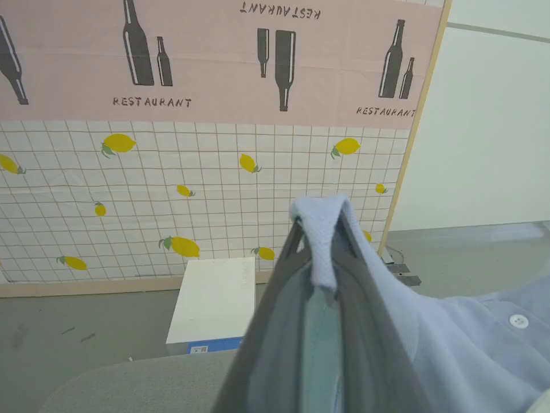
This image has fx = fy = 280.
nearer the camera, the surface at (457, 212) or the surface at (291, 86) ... surface at (291, 86)
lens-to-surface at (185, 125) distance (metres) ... 0.712
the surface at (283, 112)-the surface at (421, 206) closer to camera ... surface at (283, 112)
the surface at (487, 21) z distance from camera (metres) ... 0.746
